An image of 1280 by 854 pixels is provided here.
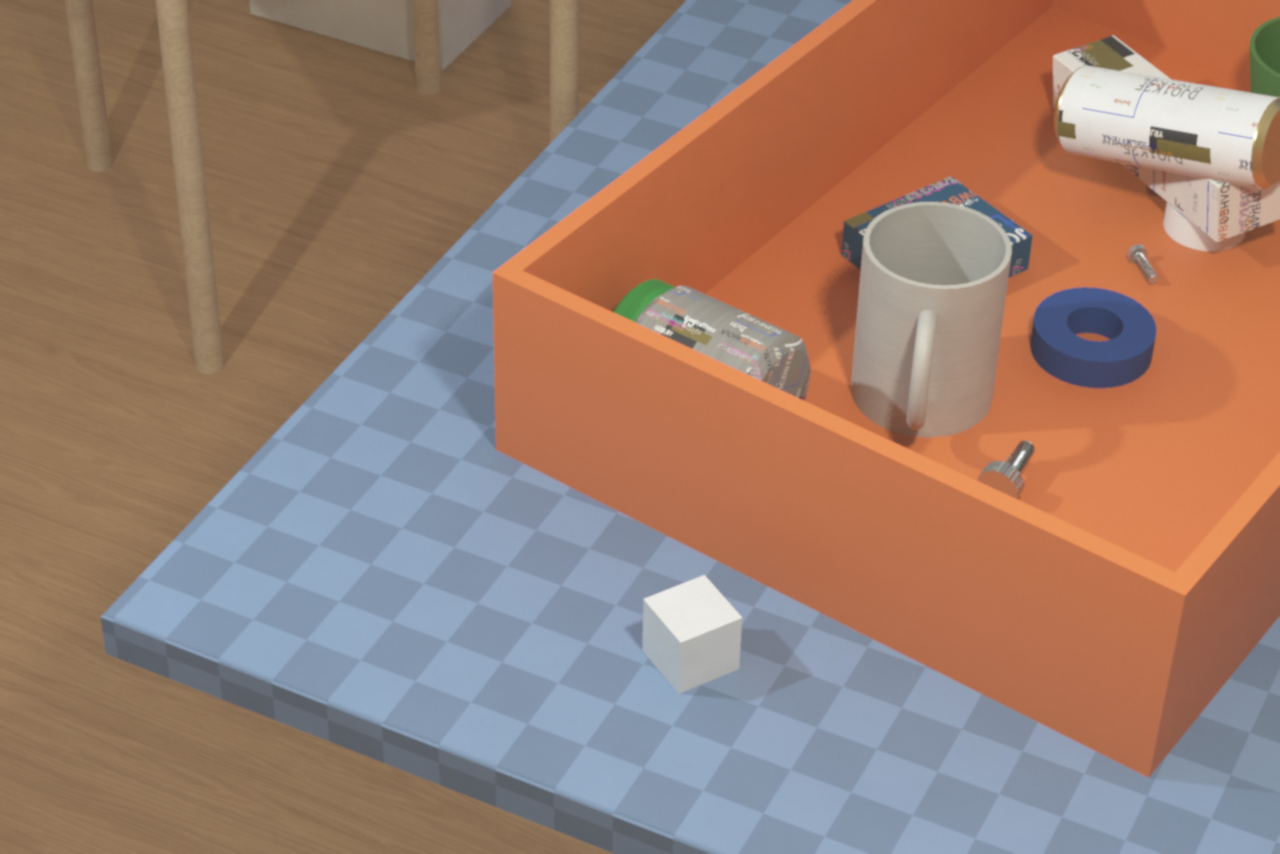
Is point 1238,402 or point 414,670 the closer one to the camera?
point 414,670

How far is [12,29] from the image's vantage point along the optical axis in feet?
10.365

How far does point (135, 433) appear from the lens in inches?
102.65

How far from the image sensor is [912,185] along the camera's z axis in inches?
66.43

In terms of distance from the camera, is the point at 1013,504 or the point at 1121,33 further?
the point at 1121,33

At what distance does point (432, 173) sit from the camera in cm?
295.0

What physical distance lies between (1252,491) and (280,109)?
1.918 meters

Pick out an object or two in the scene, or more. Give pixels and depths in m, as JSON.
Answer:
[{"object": "bolt", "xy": [1008, 471], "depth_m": 1.446}]

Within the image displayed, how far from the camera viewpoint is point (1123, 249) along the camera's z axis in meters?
1.640

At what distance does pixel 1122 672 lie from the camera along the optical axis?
4.220ft

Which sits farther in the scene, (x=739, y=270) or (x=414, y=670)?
(x=739, y=270)

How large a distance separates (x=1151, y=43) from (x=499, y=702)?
739 millimetres

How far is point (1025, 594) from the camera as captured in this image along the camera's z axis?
129.9cm

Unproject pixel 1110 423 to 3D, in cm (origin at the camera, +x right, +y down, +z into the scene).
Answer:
(26.0, -0.2, 151.3)

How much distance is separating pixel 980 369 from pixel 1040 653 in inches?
8.67

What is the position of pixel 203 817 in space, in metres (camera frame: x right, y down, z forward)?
(-0.356, 0.319, 2.235)

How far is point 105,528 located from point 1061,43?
1.087m

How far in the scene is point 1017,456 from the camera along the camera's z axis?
1465mm
